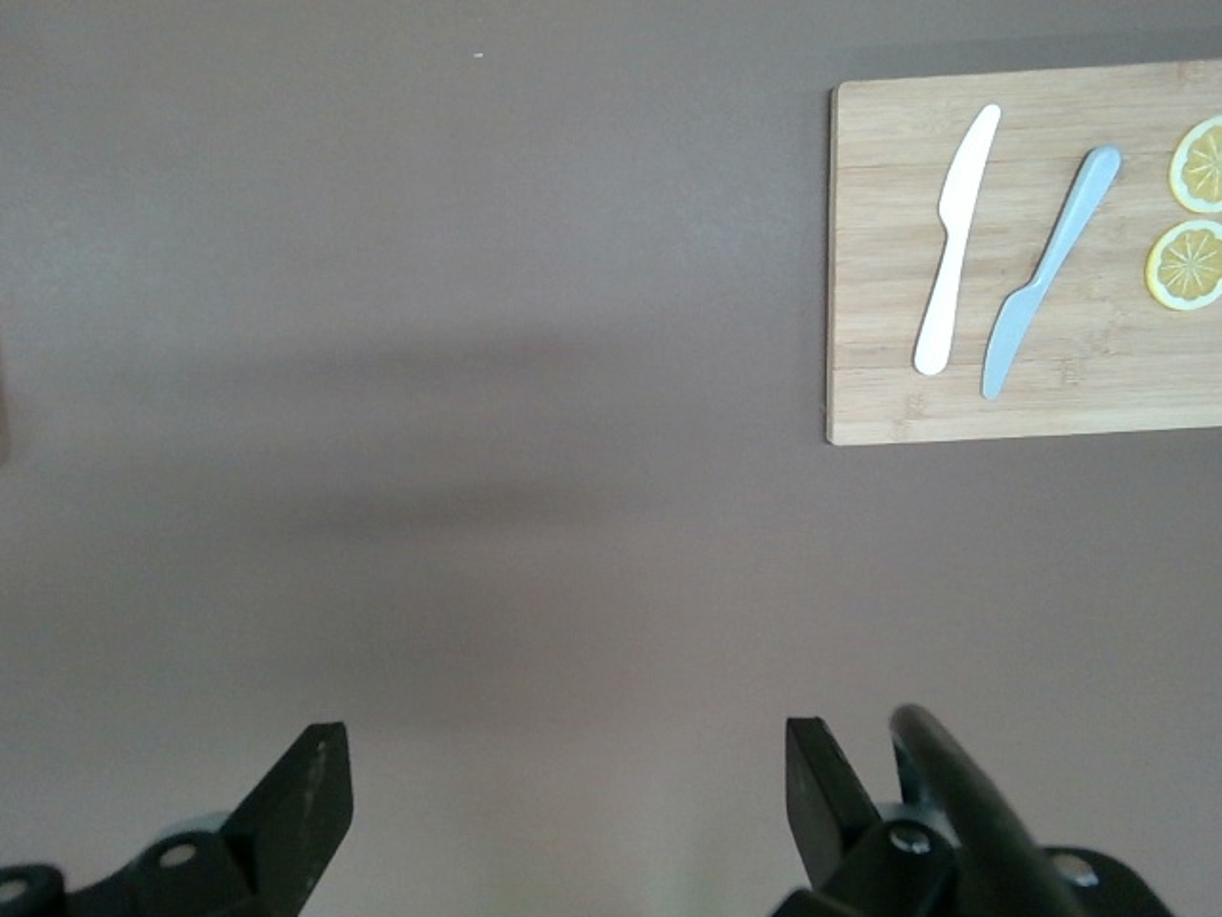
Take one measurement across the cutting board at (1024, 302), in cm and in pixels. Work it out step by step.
Real size ≈ 23.7 cm
Edges: (1024, 71), (1024, 434)
Size in the image = 434 − 71 = 363 px
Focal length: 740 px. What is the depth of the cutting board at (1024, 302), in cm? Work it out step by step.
Depth = focal length × real size / size in the image = 740 × 23.7 / 363 = 48.3 cm
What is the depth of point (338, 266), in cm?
50.2
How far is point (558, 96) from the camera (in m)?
0.475
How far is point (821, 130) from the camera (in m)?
0.480
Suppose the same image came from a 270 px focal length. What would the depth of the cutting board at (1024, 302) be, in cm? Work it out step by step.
Depth = focal length × real size / size in the image = 270 × 23.7 / 363 = 17.6 cm
